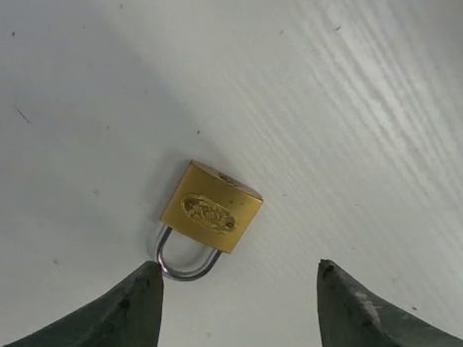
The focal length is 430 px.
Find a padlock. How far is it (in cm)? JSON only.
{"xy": [212, 206], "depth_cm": 19.2}
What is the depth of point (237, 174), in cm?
19.7
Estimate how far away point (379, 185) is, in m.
0.20
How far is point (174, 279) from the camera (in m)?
0.21
